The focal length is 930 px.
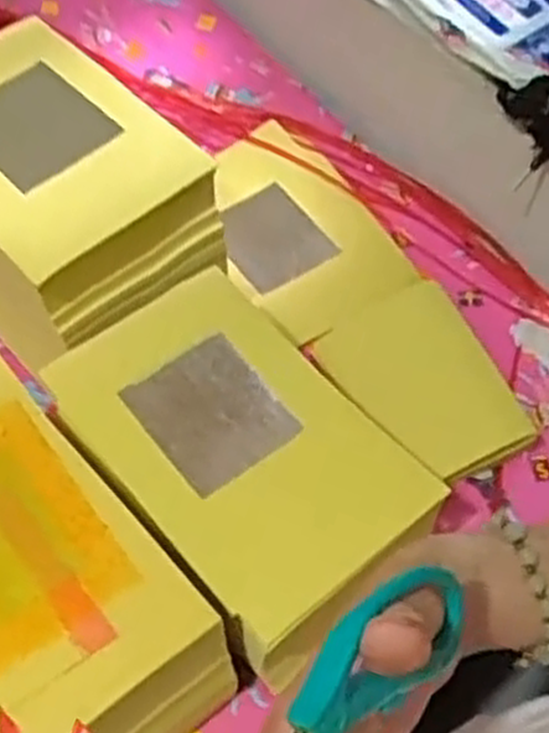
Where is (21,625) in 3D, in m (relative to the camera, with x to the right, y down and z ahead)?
(-0.148, 0.152, 0.529)

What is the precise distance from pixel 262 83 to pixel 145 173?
328 mm

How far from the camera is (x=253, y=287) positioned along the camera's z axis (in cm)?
84.4

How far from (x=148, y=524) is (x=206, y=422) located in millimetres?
93

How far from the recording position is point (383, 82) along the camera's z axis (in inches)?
35.67

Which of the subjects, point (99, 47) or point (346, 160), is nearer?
point (346, 160)

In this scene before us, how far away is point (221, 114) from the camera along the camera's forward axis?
0.96m

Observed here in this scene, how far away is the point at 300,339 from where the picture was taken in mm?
795

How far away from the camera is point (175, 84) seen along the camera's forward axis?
3.210 ft

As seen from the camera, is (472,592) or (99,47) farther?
(99,47)

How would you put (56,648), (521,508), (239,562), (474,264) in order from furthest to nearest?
(474,264)
(521,508)
(239,562)
(56,648)

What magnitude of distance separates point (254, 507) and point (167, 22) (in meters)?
0.64

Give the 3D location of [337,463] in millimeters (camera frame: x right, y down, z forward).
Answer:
(42, 65, 622)

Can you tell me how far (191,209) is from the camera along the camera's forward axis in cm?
68.9

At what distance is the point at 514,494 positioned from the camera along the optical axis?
0.74 m

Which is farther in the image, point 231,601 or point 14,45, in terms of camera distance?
point 14,45

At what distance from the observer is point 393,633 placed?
0.25 metres

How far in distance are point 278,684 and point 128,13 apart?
75.6 cm

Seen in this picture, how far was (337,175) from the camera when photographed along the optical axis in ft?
2.98

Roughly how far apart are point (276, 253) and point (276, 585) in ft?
1.18

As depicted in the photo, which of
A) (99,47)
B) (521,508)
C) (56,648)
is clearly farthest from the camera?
(99,47)

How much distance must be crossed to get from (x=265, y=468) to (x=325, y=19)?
541 millimetres

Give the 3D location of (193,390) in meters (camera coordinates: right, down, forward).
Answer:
(-0.056, 0.017, 0.652)
